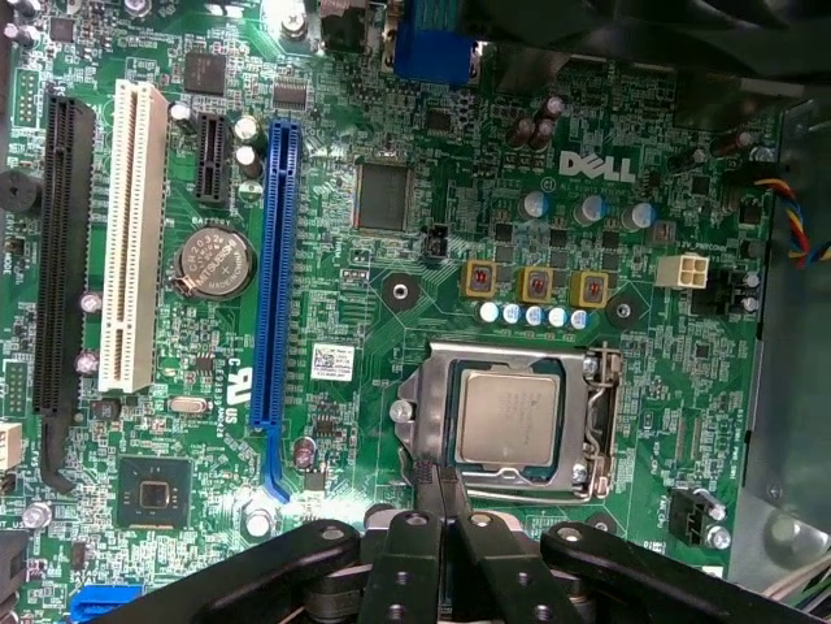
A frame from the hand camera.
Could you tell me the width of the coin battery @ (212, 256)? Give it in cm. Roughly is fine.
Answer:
2 cm.
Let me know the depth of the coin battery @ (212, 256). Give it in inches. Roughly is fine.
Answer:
6 in.
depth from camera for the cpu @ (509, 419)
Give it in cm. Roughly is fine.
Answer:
16 cm.
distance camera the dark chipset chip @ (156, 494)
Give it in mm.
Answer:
159 mm.
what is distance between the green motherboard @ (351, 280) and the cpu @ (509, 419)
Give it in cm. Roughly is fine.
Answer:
7 cm.
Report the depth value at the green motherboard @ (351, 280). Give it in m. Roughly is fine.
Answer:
0.16 m.
